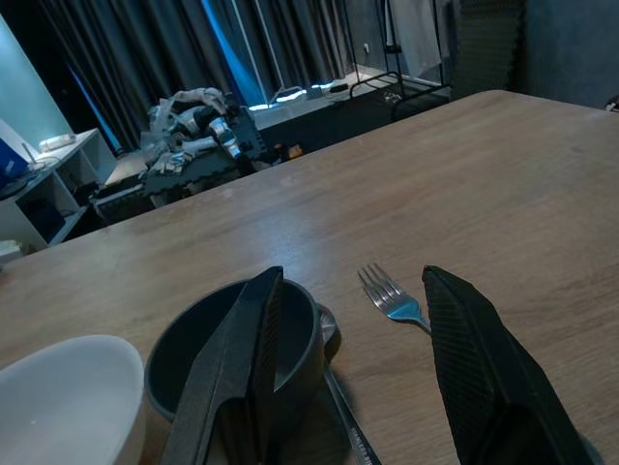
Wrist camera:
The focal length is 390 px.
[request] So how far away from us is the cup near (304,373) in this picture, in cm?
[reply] 18.1
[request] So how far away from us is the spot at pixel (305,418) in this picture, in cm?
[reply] 22.2
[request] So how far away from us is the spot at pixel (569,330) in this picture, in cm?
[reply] 22.1
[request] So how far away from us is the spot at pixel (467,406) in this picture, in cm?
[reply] 7.6
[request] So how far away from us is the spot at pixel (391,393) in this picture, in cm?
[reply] 21.6
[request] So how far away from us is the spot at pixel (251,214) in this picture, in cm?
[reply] 49.1
